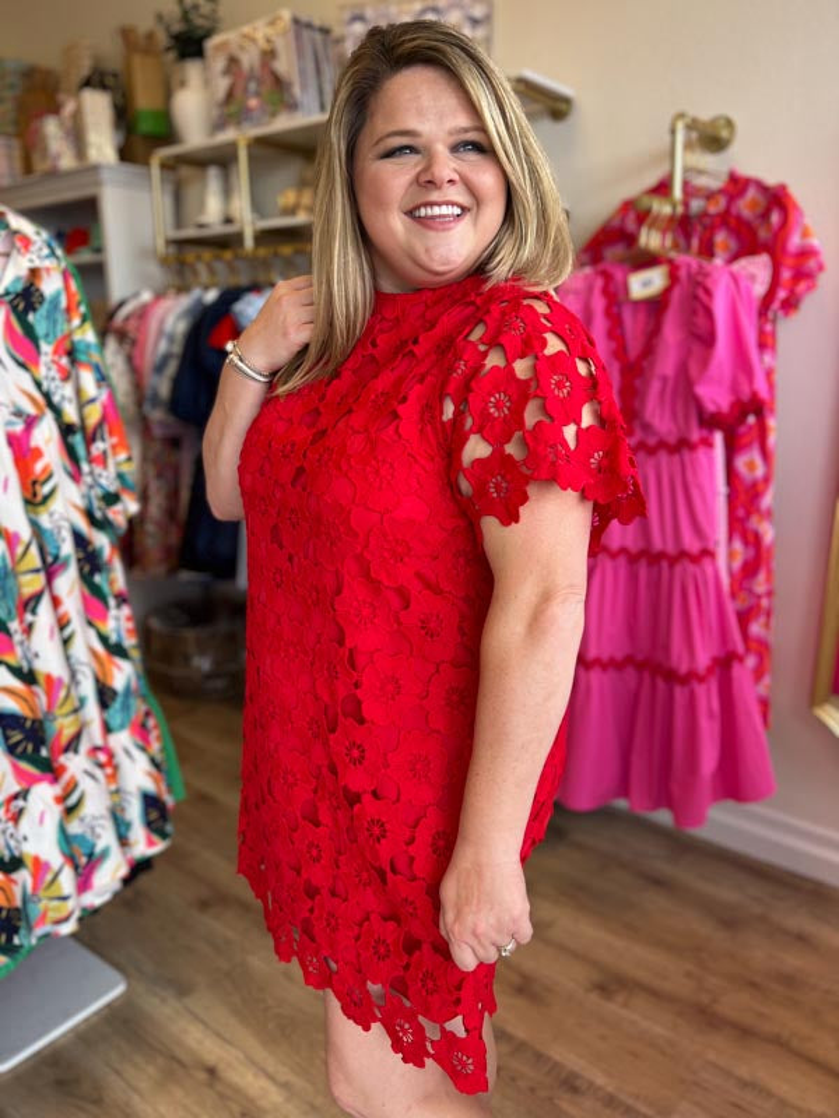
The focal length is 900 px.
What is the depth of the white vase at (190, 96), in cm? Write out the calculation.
Endpoints: (186, 60), (191, 144)
Physical size ≈ 29.8 cm
Apparent size = √((191 - 186)² + (144 - 60)²) = 84 px
Depth = focal length × physical size / apparent size = 900 × 29.8 / 84 = 319.3 cm
